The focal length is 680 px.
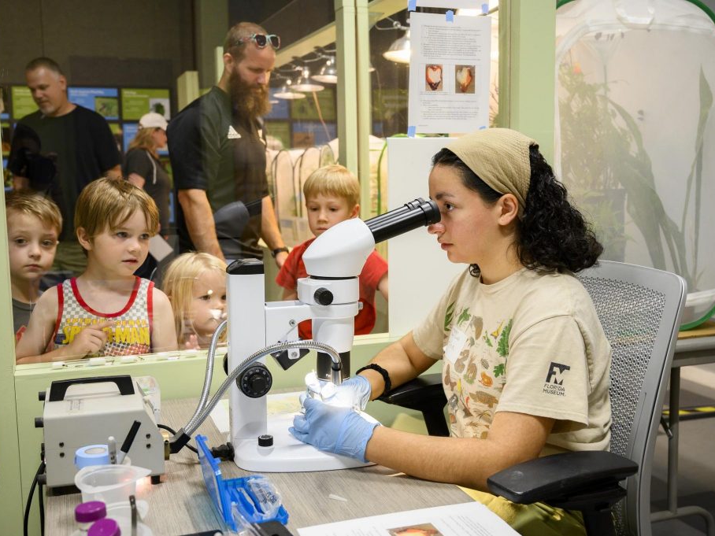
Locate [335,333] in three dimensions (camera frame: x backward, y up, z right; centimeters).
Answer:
(-137, -13, -4)

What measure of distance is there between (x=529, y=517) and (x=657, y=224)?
1.65 metres

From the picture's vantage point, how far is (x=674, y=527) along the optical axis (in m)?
2.91

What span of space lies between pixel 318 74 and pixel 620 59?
1212 mm

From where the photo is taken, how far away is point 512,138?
1.54 metres

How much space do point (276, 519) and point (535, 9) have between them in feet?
5.85

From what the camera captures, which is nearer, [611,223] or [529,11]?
[529,11]

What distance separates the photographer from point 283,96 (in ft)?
6.67

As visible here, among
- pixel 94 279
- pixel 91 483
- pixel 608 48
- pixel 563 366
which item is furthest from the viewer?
pixel 608 48

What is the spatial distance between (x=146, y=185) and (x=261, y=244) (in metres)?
0.37

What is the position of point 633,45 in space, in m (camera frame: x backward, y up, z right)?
(-2.52, 0.83, 1.03)

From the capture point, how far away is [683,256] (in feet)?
8.56

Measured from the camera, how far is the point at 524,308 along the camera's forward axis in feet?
4.80

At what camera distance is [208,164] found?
6.49ft

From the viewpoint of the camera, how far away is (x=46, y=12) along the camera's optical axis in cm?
179

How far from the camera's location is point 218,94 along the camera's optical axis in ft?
6.44

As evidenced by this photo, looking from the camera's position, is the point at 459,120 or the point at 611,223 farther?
the point at 611,223

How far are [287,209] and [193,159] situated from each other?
1.03 ft

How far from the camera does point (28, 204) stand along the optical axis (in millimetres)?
1827

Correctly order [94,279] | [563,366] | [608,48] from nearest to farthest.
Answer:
[563,366] < [94,279] < [608,48]

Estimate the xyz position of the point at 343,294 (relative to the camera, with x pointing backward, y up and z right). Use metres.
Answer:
(-1.36, -0.05, -0.03)

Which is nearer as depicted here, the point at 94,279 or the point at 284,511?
the point at 284,511

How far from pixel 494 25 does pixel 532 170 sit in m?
0.88
